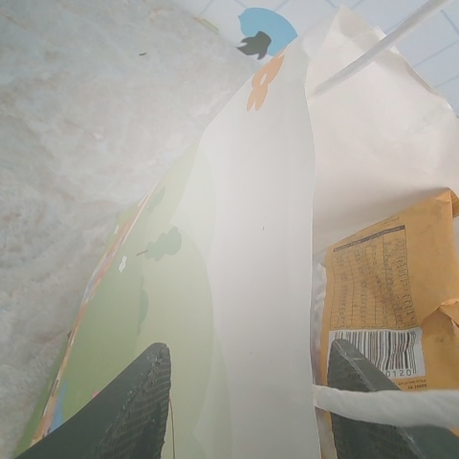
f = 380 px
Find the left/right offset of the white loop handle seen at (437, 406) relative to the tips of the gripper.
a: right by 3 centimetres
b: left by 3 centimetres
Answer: a
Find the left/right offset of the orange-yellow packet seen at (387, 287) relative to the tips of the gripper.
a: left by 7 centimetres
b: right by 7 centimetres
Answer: b
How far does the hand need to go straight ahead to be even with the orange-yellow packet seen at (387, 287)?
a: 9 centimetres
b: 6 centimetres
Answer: a
